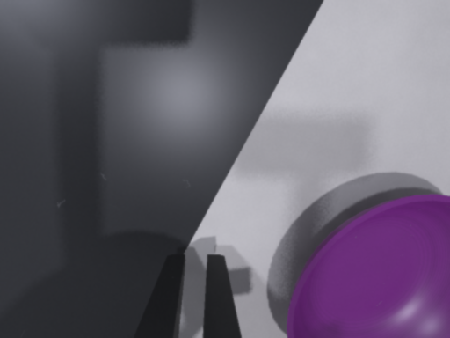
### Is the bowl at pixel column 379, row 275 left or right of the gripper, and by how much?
right 9.7 cm

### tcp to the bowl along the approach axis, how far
around 1.6 cm

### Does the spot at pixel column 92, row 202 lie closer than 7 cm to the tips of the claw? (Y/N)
Y

